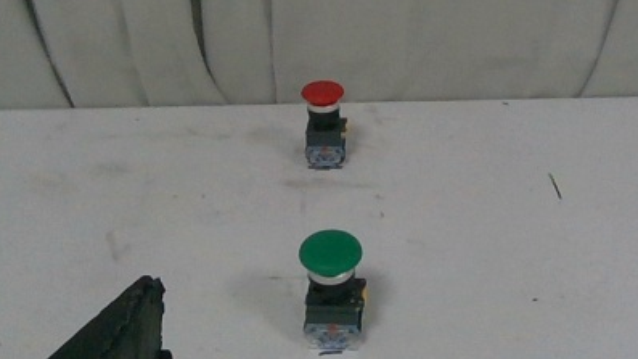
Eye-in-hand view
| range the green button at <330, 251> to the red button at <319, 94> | 0.214 m |
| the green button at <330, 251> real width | 0.037 m |
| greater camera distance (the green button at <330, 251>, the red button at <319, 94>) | The red button |
